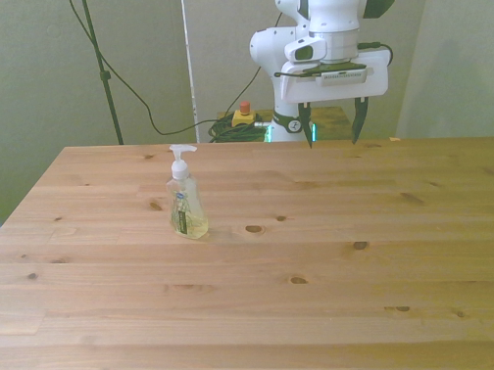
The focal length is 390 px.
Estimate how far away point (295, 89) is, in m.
0.708
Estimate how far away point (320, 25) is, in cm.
64.8
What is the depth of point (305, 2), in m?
0.682
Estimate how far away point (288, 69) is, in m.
0.685
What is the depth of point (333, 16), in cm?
63.1
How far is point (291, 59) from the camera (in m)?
0.670
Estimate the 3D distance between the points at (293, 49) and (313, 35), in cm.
3.9
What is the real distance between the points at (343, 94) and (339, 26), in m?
0.126
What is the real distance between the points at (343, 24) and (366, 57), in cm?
8.1
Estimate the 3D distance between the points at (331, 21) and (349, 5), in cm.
3.5
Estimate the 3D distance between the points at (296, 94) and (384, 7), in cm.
22.3
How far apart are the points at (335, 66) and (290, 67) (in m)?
0.078
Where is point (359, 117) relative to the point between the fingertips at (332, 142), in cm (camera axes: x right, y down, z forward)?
4.2, -4.4, -3.5
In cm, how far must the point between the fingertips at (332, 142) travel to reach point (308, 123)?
7.1
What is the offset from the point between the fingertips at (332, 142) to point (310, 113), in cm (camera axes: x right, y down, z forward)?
-5.3, -5.3, -3.9
